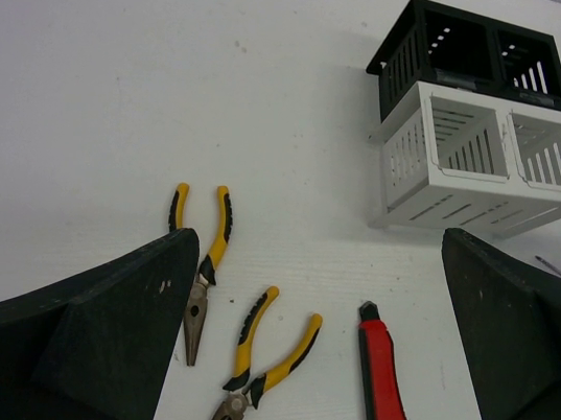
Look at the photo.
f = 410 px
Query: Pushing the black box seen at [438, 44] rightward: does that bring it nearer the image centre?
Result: No.
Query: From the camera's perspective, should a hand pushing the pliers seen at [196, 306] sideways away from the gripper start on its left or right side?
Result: Right.
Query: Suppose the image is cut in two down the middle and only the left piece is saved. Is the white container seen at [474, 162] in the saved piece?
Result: No.
